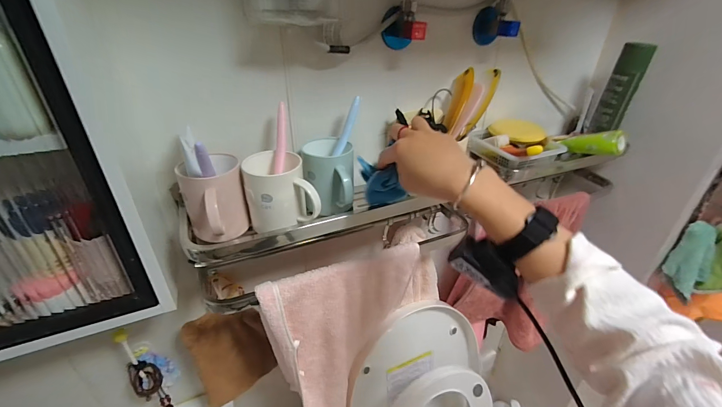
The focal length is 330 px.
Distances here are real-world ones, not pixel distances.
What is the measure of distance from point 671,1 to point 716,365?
0.677m

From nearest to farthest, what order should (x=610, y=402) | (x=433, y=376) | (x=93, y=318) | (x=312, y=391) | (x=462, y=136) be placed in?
(x=610, y=402)
(x=93, y=318)
(x=462, y=136)
(x=312, y=391)
(x=433, y=376)

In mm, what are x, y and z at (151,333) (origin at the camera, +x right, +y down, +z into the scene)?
(-363, 225, 563)

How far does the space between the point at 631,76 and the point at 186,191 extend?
79.0 cm

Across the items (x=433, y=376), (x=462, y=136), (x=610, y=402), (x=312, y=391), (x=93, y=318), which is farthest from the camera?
(x=433, y=376)

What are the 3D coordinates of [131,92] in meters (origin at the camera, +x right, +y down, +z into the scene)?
(-0.283, -0.138, 0.402)

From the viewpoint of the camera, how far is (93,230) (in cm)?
35.7

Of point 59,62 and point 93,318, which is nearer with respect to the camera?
point 59,62

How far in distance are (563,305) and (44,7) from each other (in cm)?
49.0

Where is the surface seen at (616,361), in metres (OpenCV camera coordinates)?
(0.199, 0.123, 0.253)

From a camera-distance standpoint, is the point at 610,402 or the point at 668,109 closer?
the point at 610,402

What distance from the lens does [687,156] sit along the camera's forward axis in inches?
24.37

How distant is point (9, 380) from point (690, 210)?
1265mm

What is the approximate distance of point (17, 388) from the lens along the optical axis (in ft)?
1.719

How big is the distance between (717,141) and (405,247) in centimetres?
59.5

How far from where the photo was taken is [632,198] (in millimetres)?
699

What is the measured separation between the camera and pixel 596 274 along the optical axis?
0.876 ft

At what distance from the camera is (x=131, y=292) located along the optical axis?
40.0cm

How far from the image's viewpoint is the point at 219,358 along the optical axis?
577 mm

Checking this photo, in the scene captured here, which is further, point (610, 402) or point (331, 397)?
point (331, 397)

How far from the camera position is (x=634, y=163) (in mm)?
685

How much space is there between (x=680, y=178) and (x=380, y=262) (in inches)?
24.51

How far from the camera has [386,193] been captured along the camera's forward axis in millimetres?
455
